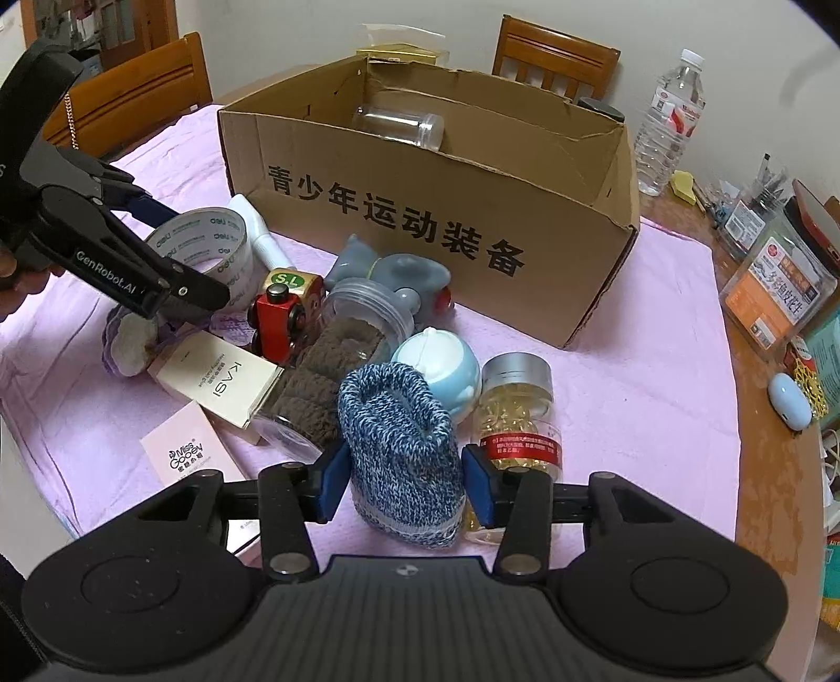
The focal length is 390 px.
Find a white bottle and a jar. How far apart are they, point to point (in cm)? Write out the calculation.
White bottle: pixel (672, 117), depth ≈ 32.7 cm
Jar: pixel (514, 427), depth ≈ 17.5 cm
Offset across the image ≈ 43.0 cm
Depth offset = 32.7 - 17.5 = 15.2 cm
Straight-line distance = sqrt(offset across the image^2 + depth offset^2) = sqrt(43.0^2 + 15.2^2) = 45.6 cm
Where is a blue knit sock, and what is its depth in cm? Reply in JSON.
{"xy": [407, 479], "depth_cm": 12.1}
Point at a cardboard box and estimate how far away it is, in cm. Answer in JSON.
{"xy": [526, 202], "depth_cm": 18.5}
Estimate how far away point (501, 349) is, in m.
0.248
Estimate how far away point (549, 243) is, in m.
0.198
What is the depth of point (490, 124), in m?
0.349
